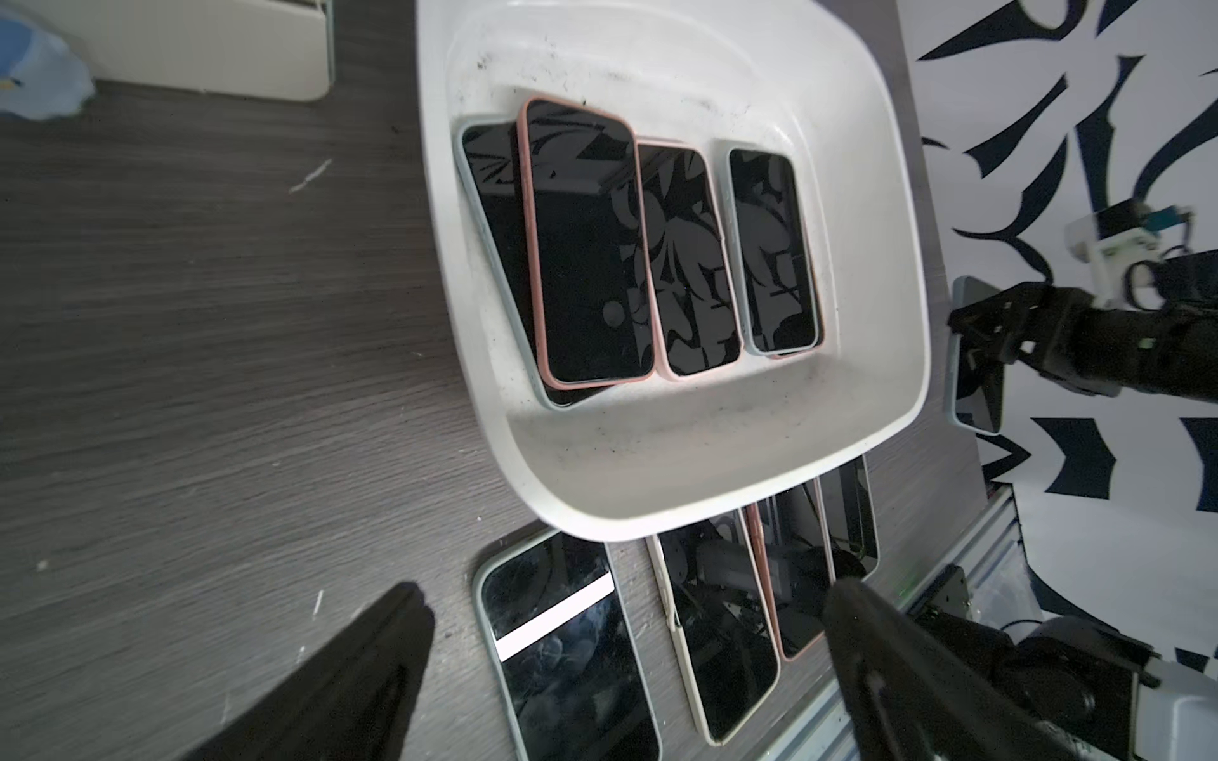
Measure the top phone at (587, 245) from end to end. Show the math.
True size ≈ 14.8 cm
Opposite edges: (574, 105), (600, 385)
Size in pixels = √((600 - 574)² + (385 - 105)²) = 281 px
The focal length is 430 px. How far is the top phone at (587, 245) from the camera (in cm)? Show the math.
Distance from the camera = focal length · true size / size in pixels = 430 · 14.8 / 281 = 22.6 cm
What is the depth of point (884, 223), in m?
0.339
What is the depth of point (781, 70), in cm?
33.0
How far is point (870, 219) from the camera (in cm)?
34.6
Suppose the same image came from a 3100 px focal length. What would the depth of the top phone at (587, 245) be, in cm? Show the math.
Distance from the camera = focal length · true size / size in pixels = 3100 · 14.8 / 281 = 163.3 cm
